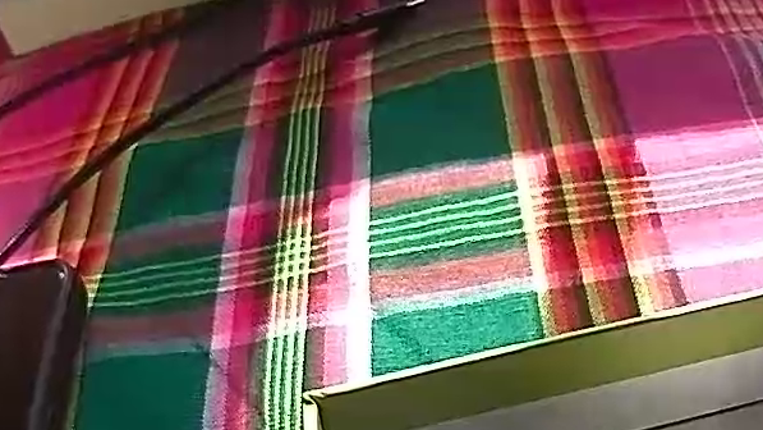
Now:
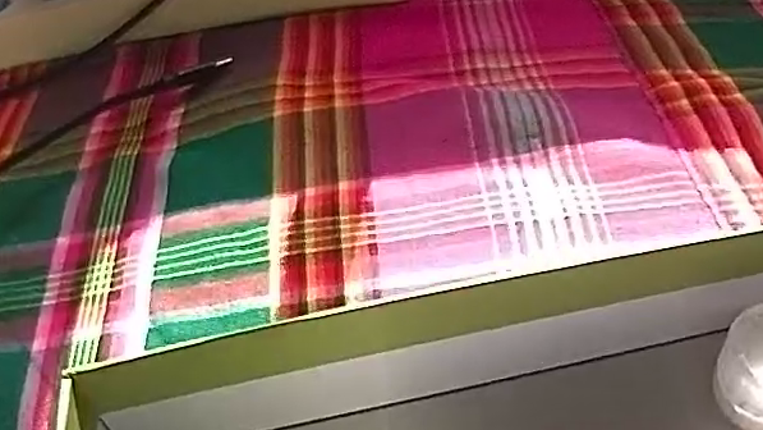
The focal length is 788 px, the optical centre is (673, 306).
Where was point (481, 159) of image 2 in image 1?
[758, 116]
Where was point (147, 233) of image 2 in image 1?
[352, 202]
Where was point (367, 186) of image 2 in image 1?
[630, 145]
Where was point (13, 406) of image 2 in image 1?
[192, 422]
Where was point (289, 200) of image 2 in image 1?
[535, 161]
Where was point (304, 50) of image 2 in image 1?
out of view
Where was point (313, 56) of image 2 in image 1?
out of view
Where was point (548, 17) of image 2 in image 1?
out of view
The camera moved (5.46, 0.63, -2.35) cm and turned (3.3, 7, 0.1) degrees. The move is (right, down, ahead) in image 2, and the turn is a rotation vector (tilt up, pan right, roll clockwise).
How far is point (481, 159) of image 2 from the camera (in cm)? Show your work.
In image 1: (758, 116)
Lens distortion: small
Without the rotation = (758, 116) rotated by (-3.3, -7, -0.1) degrees = (661, 164)
Disparity in x = 661 - 481 = 180 px
Pixels from centre = 661 - 673 = -12 px
Depth = (focal length · move right - pixels from centre · move ahead) / disparity = (788 · 5.46 - (-12) · (-2.35)) / 180 = (4302.48 - 28.2) / 180 = 4274.28 / 180 = 23.7 cm
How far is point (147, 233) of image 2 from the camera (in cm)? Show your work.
In image 1: (352, 202)
Lens distortion: too large to triangulate
Depth by eye ≈ 19.2 cm
